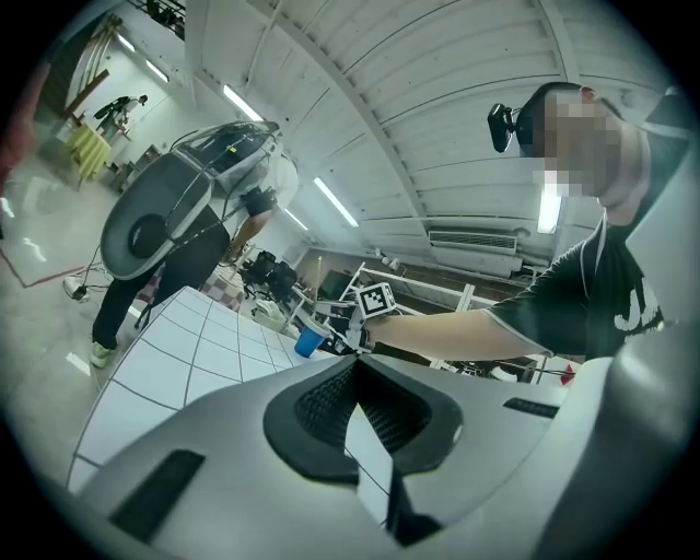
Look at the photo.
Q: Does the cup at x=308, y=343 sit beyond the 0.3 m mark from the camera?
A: yes
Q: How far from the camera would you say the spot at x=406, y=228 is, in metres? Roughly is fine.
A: approximately 3.0 m
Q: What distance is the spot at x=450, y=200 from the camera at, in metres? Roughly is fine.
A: approximately 2.0 m
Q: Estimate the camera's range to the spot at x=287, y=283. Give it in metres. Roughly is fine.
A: approximately 4.3 m
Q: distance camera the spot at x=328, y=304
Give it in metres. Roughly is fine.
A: approximately 0.4 m
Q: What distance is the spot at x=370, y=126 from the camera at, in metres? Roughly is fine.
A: approximately 1.5 m
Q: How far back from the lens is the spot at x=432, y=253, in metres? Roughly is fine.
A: approximately 2.9 m
